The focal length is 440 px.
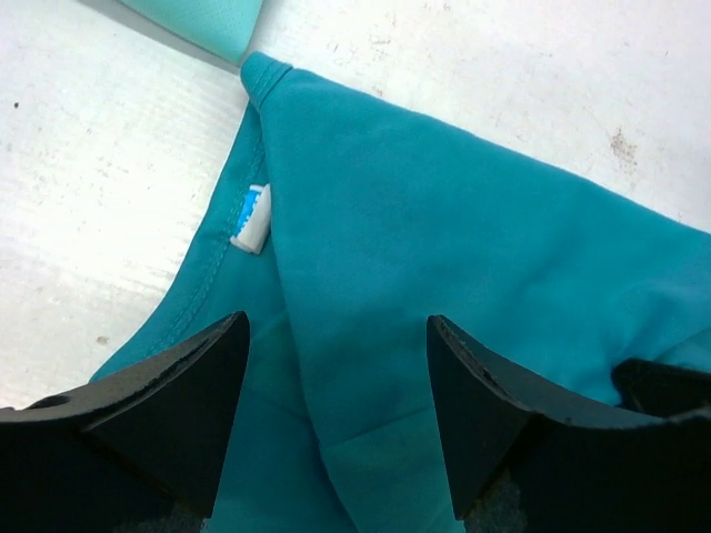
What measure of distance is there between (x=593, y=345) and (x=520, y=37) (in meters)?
0.152

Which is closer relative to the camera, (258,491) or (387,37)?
(258,491)

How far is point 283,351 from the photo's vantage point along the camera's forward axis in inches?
6.33

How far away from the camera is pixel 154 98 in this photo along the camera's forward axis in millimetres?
168

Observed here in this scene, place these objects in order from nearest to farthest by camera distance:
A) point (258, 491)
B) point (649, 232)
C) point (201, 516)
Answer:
1. point (201, 516)
2. point (258, 491)
3. point (649, 232)

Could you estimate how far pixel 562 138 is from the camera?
0.702ft

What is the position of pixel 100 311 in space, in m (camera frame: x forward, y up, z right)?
(0.157, -0.014, -0.091)

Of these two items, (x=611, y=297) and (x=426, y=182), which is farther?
(x=611, y=297)

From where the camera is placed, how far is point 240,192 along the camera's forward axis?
0.166 meters

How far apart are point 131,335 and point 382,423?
9.7 centimetres

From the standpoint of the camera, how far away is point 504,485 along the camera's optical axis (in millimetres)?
74

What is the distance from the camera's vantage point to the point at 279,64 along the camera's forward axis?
16.8cm

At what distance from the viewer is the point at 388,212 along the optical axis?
16.7 centimetres

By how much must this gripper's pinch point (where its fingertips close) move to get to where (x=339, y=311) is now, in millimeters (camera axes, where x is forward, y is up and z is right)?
(7, 3, 0)

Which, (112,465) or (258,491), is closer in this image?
(112,465)

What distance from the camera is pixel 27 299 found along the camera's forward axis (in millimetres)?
151

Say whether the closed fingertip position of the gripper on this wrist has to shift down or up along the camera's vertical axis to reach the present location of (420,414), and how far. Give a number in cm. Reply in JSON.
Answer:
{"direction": "down", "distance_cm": 3.6}

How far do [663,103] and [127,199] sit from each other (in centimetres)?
26.9

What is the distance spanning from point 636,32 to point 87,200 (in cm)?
27.9

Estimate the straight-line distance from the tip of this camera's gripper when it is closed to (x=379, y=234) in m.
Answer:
0.038

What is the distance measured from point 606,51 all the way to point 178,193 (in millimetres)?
225

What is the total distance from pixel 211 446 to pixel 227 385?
18 millimetres

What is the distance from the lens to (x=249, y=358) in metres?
0.160

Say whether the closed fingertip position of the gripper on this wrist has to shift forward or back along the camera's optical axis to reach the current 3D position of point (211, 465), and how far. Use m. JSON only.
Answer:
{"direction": "back", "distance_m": 0.037}

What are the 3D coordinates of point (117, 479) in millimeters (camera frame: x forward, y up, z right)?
(69, -33, -37)

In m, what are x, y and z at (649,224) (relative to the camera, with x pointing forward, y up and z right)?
(0.207, 0.022, 0.142)

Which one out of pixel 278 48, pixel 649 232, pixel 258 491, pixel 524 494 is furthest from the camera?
pixel 649 232
